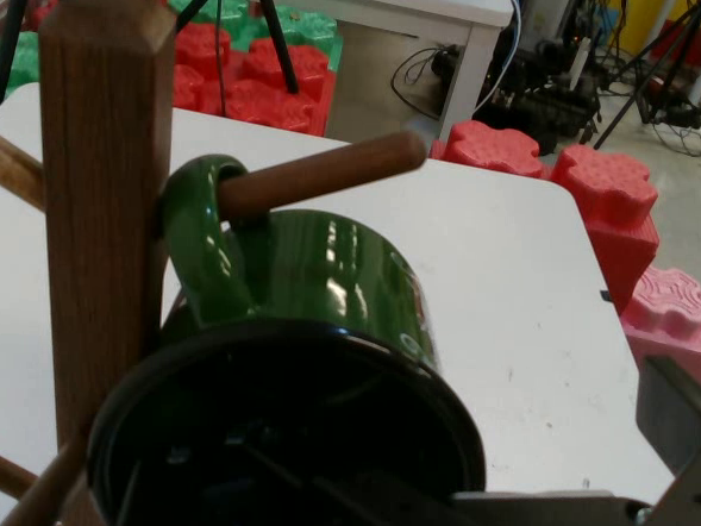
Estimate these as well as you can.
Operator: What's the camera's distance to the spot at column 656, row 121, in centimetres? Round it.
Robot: It's about 240 centimetres away.
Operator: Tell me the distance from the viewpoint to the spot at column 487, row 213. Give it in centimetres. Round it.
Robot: Looks like 72 centimetres.
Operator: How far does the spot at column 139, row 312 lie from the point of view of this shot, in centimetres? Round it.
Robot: That's 17 centimetres.
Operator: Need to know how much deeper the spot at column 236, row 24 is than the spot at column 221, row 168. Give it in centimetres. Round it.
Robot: 101 centimetres more distance.
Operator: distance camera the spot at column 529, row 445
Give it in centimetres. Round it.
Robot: About 49 centimetres from the camera.
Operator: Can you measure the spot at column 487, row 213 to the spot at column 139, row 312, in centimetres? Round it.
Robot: About 58 centimetres apart.
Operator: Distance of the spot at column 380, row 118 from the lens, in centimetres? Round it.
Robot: The camera is 218 centimetres from the spot at column 380, row 118.
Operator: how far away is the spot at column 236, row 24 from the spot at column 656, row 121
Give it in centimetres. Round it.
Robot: Best guess: 171 centimetres.
